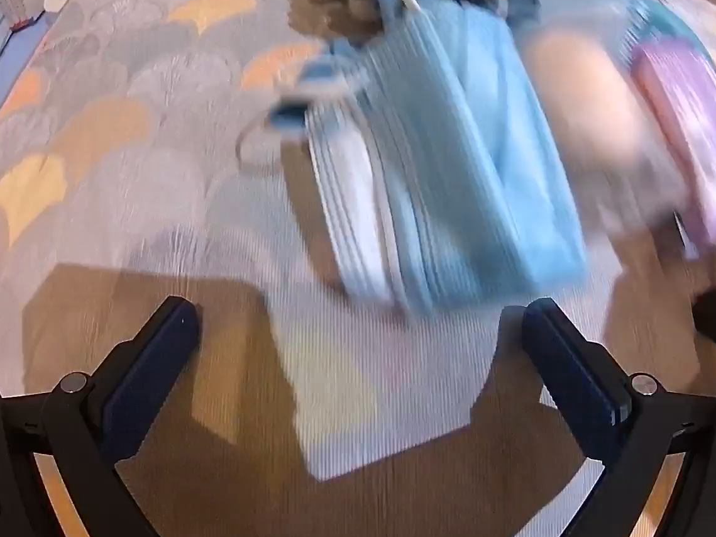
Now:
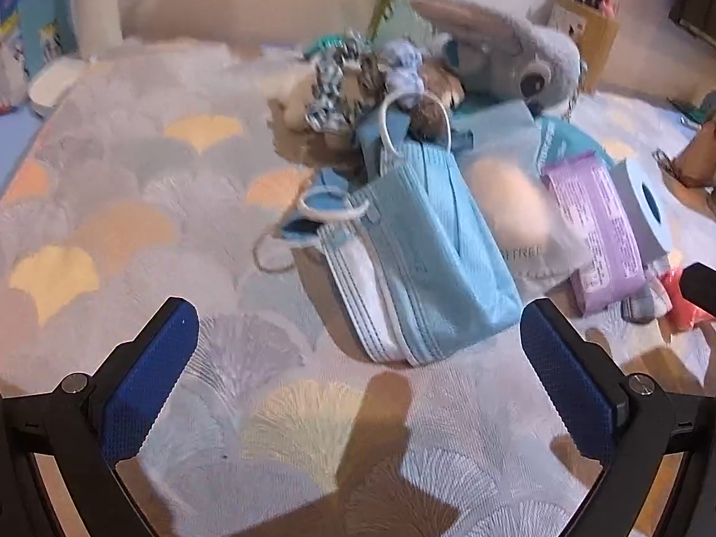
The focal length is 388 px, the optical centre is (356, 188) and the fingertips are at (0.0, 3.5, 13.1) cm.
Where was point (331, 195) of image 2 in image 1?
[330, 67]
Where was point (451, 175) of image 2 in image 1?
[501, 53]
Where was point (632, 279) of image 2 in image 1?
out of view
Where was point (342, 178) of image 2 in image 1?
[352, 47]
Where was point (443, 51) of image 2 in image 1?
out of view
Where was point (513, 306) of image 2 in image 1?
[567, 255]
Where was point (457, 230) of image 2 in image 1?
[502, 131]
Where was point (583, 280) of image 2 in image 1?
[679, 214]
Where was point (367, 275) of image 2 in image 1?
[361, 181]
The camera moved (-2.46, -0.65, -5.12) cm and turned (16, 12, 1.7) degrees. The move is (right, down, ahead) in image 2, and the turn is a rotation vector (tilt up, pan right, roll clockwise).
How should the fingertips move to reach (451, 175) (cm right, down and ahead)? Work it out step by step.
In image 1: (501, 53)
Lens distortion: too large to triangulate
Depth ≈ 16.8 cm
Right of the camera = (x − centre x) × depth / focal length = (451 − 356) × 16.8 / 388 = 4.1 cm
Down from the camera = (y − centre y) × depth / focal length = (175 − 188) × 16.8 / 388 = -0.6 cm
Offset = (right, down, depth) − fingertips = (4.1, -0.6, 16.8) − (0.0, 3.5, 13.1) = (4.1, -4.1, 3.7) cm
Between the fingers? no
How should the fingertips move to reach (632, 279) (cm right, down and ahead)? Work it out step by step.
In image 1: out of view, so can't triangulate
Depth ≈ 15.8 cm
Right of the camera ≈ 14.2 cm
Down from the camera ≈ 4.7 cm
Offset = (right, down, depth) − fingertips = (14.2, 4.7, 15.8) − (0.0, 3.5, 13.1) = (14.2, 1.2, 2.7) cm
Between the fingers? no
